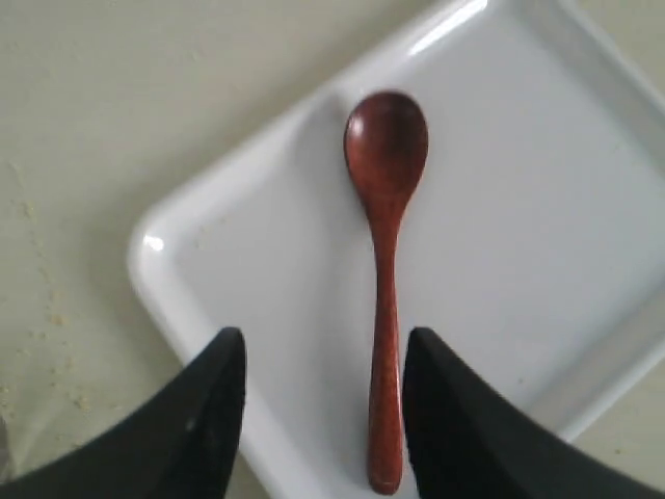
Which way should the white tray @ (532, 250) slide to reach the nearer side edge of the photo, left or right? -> Right.
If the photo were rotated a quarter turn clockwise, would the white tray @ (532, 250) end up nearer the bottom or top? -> Bottom.
